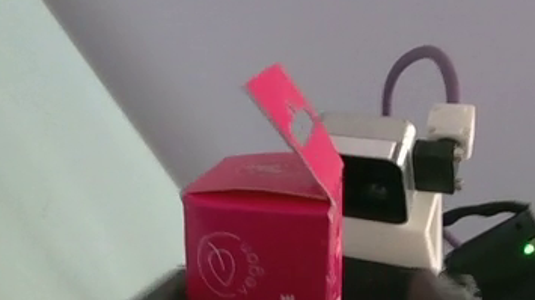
Question: Looking at the image, how far left or right of the fingertips is the pink carton at <264, 220>? I need it in metres.
Answer: left by 0.007 metres

Question: How far away does the pink carton at <264, 220> sit from the point where this was shot? I need it in metres.
Answer: roughly 0.119 metres

